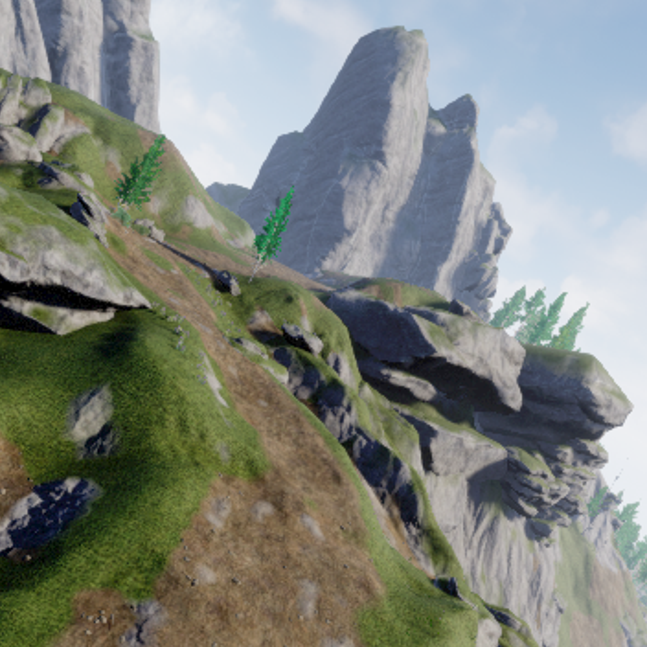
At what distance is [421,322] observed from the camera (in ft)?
231

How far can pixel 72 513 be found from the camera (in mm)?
21900

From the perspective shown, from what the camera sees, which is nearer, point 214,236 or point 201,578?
point 201,578

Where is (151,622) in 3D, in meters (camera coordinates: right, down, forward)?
(-5.86, 10.23, 18.31)

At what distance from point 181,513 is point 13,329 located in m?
17.1

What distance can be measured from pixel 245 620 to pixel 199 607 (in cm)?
190

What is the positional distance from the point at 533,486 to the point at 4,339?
6840cm

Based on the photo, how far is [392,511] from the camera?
43982 millimetres

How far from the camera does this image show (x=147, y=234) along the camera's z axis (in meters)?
59.6

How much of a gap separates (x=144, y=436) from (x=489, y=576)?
2522 inches

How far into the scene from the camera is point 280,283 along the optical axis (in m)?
65.6

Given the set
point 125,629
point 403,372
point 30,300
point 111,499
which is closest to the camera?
point 125,629

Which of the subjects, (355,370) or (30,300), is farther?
(355,370)

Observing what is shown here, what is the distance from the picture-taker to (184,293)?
50311 mm

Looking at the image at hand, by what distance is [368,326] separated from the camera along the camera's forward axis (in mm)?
71598

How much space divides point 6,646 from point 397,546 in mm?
29799

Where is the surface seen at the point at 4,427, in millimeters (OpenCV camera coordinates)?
(-14960, 4815, 25339)

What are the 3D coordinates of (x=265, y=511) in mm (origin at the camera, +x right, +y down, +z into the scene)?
(-2927, 9455, 28260)

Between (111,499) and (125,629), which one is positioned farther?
(111,499)

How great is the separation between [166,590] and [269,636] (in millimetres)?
4268

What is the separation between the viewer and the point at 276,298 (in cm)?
6266

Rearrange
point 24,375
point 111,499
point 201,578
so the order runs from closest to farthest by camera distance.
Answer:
point 201,578, point 111,499, point 24,375

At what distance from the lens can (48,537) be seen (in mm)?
20361
